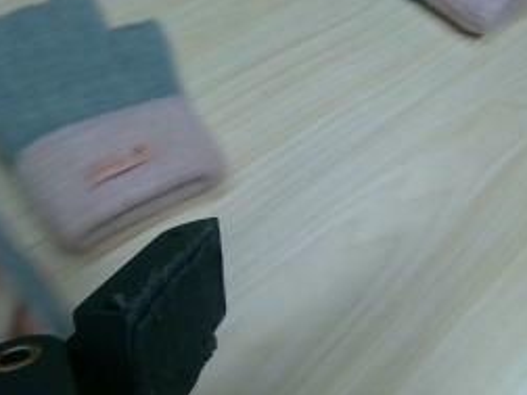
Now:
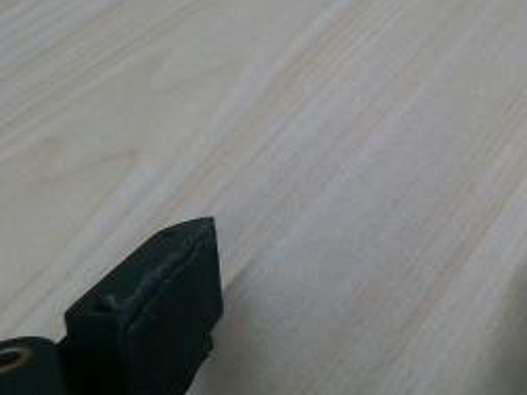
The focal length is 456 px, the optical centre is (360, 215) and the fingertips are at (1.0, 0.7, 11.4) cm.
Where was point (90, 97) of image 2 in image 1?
[370, 196]
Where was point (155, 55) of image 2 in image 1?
[401, 175]
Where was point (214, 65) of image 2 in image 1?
[435, 189]
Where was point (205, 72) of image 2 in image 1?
[431, 193]
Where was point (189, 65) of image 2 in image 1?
[421, 187]
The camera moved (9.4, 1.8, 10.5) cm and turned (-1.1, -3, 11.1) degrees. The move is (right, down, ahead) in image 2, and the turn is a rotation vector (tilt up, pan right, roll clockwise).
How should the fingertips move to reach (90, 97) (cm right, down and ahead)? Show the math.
In image 1: (370, 196)
Lens distortion: small
With the camera's turn undone = (370, 196) rotated by (1.1, 3, -11.1) degrees = (389, 183)
Parallax in x = 389 - 90 = 299 px
Pixels from centre = 389 - 360 = 29 px
Depth = (focal length * move right - pixels from centre * move ahead) / parallax = (456 * 9.4 - 29 * 10.5) / 299 = (4286.4 - 304.5) / 299 = 3981.9 / 299 = 13.3 cm
Right of the camera = (x - centre x) * depth / focal length = (90 - 360) * 13.3 / 456 = -7.9 cm
Down from the camera = (y - centre y) * depth / focal length = (97 - 215) * 13.3 / 456 = -3.4 cm
Offset = (right, down, depth) - fingertips = (-7.9, -3.4, 13.3) - (1.0, 0.7, 11.4) = (-8.9, -4.1, 1.9) cm
Is that point where the fingertips would close? no
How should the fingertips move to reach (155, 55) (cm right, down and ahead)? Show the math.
In image 1: (401, 175)
Lens distortion: small
With the camera's turn undone = (401, 175) rotated by (1.1, 3, -11.1) degrees = (416, 156)
Parallax in x = 416 - 155 = 261 px
Pixels from centre = 416 - 360 = 56 px
Depth = (focal length * move right - pixels from centre * move ahead) / parallax = (456 * 9.4 - 56 * 10.5) / 261 = (4286.4 - 588) / 261 = 3698.4 / 261 = 14.2 cm
Right of the camera = (x - centre x) * depth / focal length = (155 - 360) * 14.2 / 456 = -6.4 cm
Down from the camera = (y - centre y) * depth / focal length = (55 - 215) * 14.2 / 456 = -5.0 cm
Offset = (right, down, depth) - fingertips = (-6.4, -5.0, 14.2) - (1.0, 0.7, 11.4) = (-7.4, -5.7, 2.8) cm
Is that point where the fingertips would close? no
